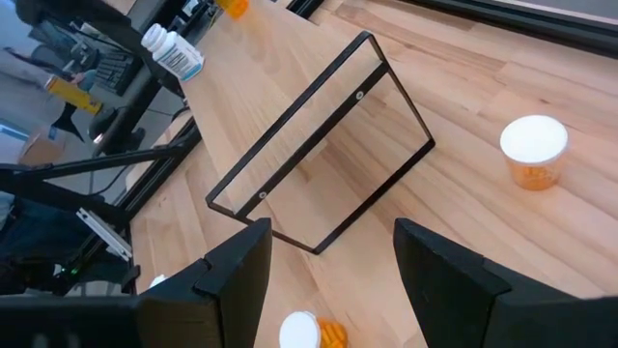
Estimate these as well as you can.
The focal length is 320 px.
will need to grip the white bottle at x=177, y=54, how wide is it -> It's about 52 mm across.
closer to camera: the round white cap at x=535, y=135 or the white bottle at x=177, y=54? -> The round white cap.
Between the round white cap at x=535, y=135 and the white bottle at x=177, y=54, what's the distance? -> Best guess: 475 mm.
